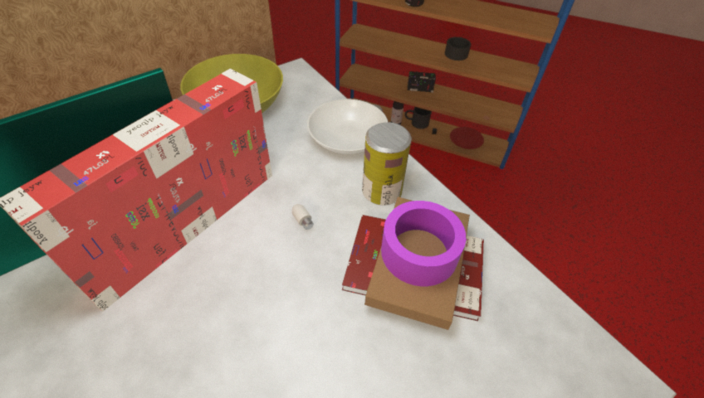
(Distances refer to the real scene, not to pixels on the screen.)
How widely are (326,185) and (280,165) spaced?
94mm

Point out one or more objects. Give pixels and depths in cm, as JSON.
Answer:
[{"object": "can", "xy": [385, 162], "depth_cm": 59.5}, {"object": "plug", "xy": [302, 216], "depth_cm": 62.5}, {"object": "bowl", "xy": [344, 124], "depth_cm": 79.5}]

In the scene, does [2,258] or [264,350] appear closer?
[264,350]

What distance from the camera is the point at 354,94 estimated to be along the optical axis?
208.5 cm

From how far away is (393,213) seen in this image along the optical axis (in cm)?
54.8

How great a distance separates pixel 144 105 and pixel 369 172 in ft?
1.027

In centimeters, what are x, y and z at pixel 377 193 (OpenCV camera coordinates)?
(3.9, -0.8, 64.7)

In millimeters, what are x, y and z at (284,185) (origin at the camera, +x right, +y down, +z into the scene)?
(-112, -23, 694)

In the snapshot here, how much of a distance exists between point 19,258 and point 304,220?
0.388m

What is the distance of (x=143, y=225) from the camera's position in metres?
0.526

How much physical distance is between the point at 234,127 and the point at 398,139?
22.8 centimetres

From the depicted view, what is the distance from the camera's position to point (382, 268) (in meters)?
0.549

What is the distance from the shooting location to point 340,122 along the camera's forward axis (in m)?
0.798

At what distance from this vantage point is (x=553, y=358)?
51.6cm

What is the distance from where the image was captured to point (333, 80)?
216.5cm

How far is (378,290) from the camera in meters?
0.527

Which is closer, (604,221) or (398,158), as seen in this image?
(398,158)
